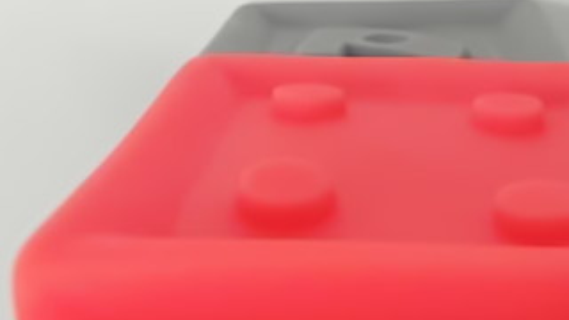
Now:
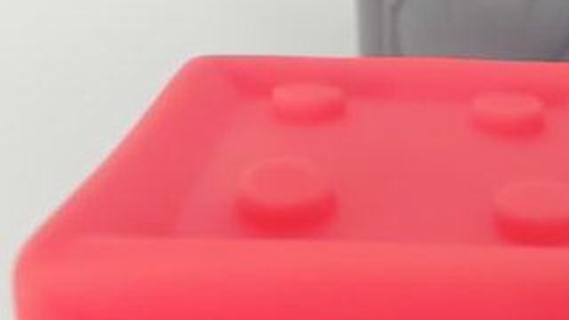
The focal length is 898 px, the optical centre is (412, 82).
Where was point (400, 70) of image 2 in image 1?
moved
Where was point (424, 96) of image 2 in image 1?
moved
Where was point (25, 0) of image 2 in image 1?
out of view
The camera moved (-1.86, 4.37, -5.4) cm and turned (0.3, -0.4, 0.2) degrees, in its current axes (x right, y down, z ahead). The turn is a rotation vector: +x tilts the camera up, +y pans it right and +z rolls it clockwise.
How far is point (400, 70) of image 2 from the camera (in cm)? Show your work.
Match in image 1: it moved, so can't triangulate
Estimated depth ≈ 10.2 cm
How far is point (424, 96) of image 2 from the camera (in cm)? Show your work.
Match in image 1: it moved, so can't triangulate
Estimated depth ≈ 9.9 cm
